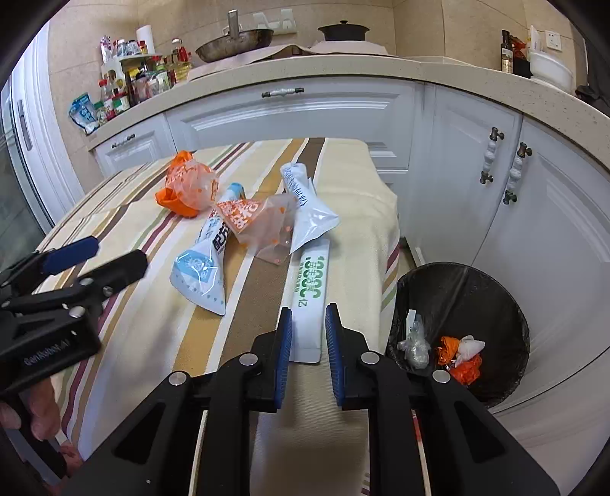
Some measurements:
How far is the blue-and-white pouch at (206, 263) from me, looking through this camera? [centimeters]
14.8 cm.

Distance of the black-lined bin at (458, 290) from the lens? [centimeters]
37.3 cm.

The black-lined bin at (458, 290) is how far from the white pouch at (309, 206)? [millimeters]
363 mm.

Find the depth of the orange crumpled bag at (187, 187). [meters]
0.206 m.

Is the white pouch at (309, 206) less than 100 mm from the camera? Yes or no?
No.

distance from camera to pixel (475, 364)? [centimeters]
31.2 cm.

